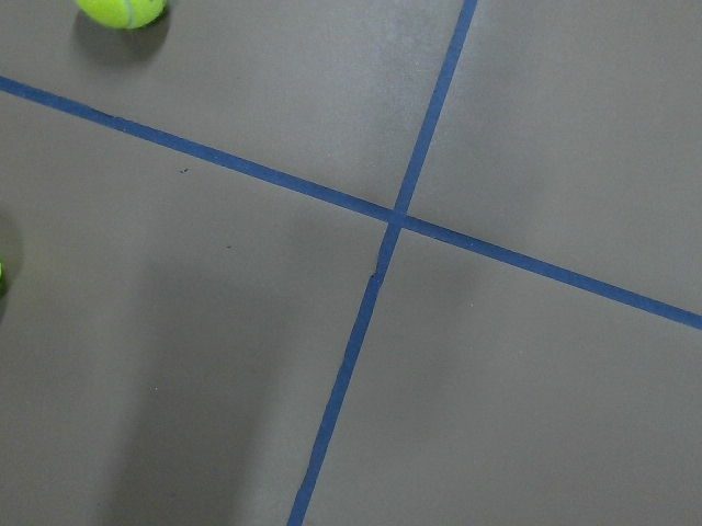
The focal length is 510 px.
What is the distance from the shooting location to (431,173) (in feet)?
1.243

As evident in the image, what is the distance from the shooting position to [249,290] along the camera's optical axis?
14.39 inches

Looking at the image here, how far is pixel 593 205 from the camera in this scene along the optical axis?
0.383m

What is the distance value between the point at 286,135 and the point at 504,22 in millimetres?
189

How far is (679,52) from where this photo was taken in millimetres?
395

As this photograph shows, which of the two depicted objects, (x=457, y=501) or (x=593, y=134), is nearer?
(x=457, y=501)

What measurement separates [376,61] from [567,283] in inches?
8.63

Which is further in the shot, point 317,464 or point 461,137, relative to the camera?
point 461,137

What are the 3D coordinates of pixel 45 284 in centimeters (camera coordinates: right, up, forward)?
(-21.8, -1.6, 35.9)

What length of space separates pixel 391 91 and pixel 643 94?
0.196m

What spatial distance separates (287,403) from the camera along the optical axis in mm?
360

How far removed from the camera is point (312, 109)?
37.8 cm

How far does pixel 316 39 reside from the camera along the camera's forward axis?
1.254ft

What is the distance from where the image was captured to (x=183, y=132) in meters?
0.372

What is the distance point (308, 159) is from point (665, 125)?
27.6 centimetres

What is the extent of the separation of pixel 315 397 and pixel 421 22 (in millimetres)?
292

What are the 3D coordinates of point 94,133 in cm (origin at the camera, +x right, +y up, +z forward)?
(-18.8, 9.4, 36.9)

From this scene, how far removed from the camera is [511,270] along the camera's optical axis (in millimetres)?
376

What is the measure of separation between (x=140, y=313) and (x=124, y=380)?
0.048 meters

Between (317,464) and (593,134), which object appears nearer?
(317,464)

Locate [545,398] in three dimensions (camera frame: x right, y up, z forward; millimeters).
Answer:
(141, -100, 369)
